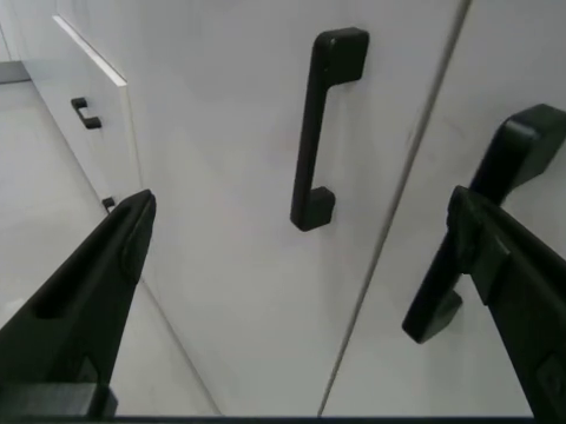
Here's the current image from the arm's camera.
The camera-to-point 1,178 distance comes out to 45 in.
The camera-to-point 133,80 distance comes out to 17 in.
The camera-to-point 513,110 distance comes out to 5 in.
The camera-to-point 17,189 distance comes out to 43 in.
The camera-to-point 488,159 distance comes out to 4 in.
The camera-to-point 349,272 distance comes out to 8 in.
